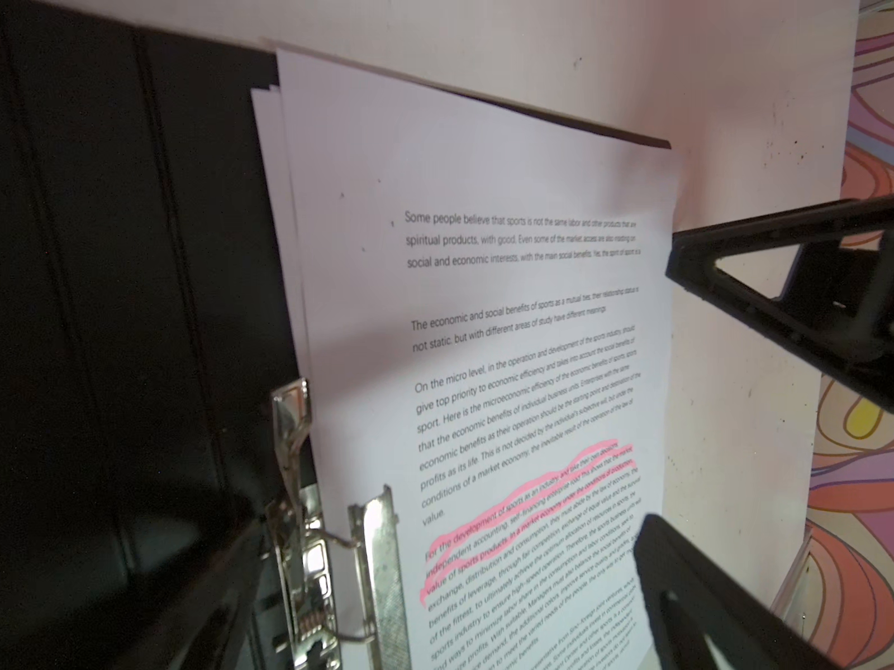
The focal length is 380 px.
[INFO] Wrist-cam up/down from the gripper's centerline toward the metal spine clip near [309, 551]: down
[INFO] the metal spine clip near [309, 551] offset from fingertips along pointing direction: 0.009 m
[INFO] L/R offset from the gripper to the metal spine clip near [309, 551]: 0.037 m to the left
